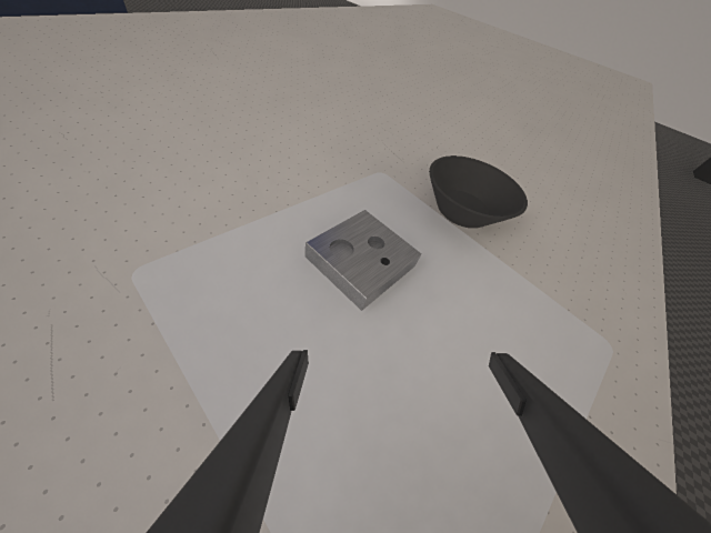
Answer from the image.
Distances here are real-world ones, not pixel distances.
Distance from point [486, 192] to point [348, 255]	20.6 cm
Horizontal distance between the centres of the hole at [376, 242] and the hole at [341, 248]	3.2 cm
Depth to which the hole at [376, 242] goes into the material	0.6 cm
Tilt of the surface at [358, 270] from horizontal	0°
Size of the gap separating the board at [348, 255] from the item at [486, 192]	6.5 cm
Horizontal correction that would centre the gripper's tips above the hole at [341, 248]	12.2 cm
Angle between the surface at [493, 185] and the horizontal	56°
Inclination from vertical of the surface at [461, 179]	34°
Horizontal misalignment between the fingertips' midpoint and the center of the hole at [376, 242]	13.4 cm
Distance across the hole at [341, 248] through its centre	2.0 cm
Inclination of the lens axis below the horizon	50°
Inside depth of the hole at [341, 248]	0.4 cm
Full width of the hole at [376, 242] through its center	1.5 cm
